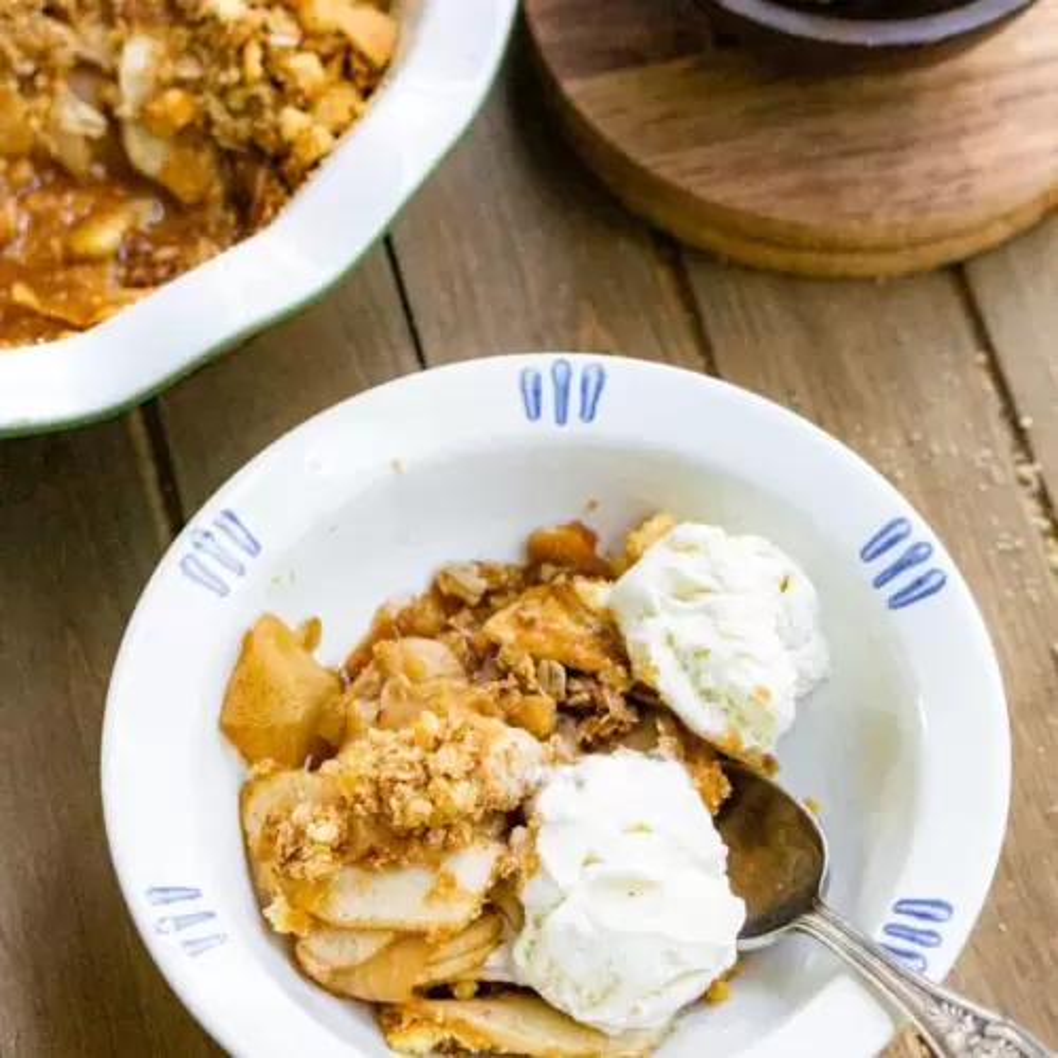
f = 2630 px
Operator: Looking at the apple crisp dessert located at 500,800, how wide is it?
Robot: 4.6in
Operator: gripper aperture needed for the scoop of vanilla ice cream located at 625,894?
Robot: 1.7in
Operator: Find the real distance, not the image one, between the apple crisp dessert located at 500,800 and the scoop of vanilla ice cream located at 625,894.
Robot: 1.2in
Operator: Camera-to-spoon bowl located at 771,855 range?
Robot: 21.6in
